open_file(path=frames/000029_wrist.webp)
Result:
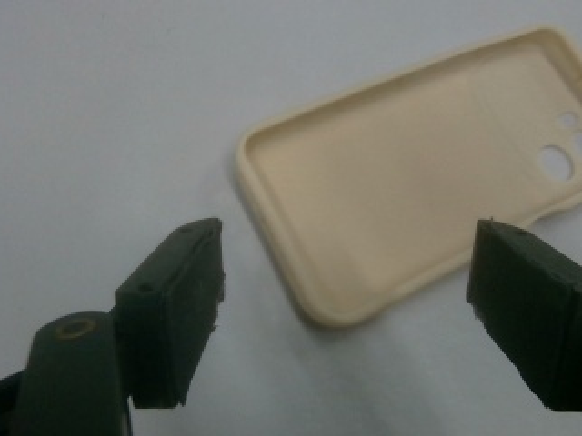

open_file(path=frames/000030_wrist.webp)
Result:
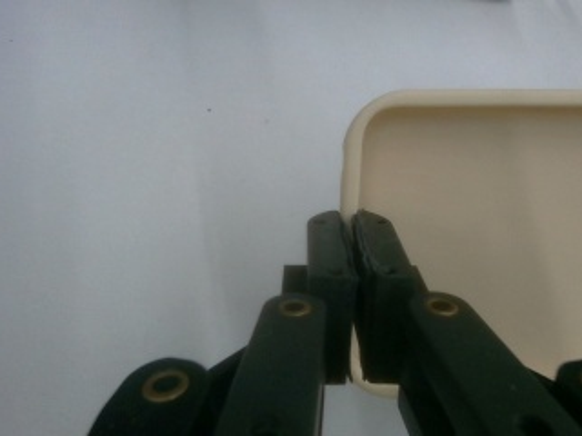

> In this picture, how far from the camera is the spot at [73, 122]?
Approx. 7.0in.
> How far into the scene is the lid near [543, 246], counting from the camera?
Approx. 4.2in.
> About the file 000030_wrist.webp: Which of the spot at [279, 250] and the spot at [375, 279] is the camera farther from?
The spot at [279, 250].
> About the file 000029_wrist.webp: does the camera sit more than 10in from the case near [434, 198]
No.
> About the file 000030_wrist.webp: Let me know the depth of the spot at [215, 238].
Approx. 6.8in.
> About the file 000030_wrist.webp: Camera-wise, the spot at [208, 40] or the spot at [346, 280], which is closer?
The spot at [346, 280].
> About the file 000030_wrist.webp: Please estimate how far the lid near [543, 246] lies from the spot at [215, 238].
Approx. 4.8in.
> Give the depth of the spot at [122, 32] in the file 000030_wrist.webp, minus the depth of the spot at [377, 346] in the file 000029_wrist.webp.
2.6in.
